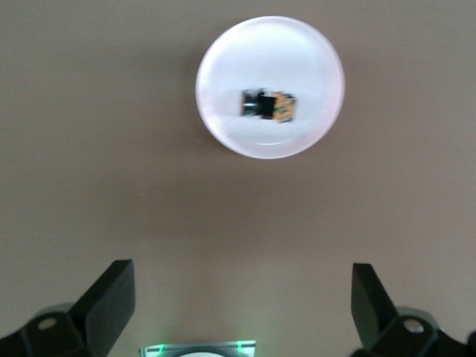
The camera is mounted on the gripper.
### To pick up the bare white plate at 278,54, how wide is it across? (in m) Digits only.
0.190

